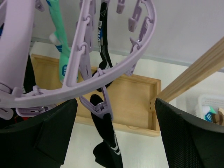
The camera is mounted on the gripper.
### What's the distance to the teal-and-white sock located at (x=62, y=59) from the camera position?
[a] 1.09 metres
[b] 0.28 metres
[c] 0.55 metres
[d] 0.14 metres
c

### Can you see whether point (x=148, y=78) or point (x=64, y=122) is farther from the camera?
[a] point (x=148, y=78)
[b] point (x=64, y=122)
a

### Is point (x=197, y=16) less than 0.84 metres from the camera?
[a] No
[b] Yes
b

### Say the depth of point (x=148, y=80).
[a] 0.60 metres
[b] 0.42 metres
a

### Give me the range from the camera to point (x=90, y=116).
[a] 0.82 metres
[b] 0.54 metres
b

